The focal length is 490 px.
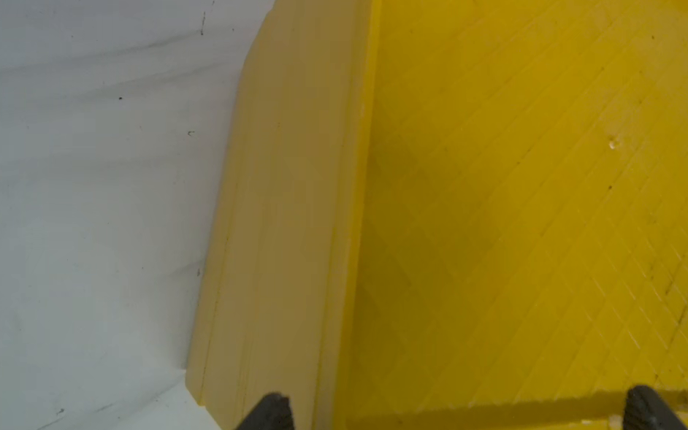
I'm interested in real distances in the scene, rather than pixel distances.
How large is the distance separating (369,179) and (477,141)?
37 millimetres

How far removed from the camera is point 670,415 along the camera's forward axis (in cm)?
8.1

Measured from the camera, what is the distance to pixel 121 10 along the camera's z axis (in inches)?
12.52

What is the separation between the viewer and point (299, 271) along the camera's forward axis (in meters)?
0.140

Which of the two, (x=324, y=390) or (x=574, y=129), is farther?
(x=574, y=129)

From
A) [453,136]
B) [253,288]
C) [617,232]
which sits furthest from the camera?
[253,288]

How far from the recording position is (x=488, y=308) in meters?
0.130

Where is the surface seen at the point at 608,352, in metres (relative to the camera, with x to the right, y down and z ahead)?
(0.080, 0.039, 0.144)

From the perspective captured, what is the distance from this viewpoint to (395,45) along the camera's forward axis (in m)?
0.130

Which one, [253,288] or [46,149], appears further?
[46,149]

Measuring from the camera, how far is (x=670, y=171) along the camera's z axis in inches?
6.71

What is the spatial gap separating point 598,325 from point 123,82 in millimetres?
286

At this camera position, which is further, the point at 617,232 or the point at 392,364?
the point at 617,232

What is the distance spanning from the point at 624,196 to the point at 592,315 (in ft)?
0.142

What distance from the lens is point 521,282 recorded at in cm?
13.5

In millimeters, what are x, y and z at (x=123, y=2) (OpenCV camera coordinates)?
(-132, -124, 319)

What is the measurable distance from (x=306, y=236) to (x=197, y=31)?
0.791 ft

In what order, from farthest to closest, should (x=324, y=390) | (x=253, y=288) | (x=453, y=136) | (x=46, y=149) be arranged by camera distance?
1. (x=46, y=149)
2. (x=253, y=288)
3. (x=453, y=136)
4. (x=324, y=390)

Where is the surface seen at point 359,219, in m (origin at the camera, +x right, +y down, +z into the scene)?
(0.005, 0.001, 0.118)

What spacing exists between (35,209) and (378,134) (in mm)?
236

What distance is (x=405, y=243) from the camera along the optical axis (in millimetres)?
123

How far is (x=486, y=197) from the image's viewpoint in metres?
0.135

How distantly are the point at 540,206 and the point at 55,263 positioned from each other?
254 millimetres
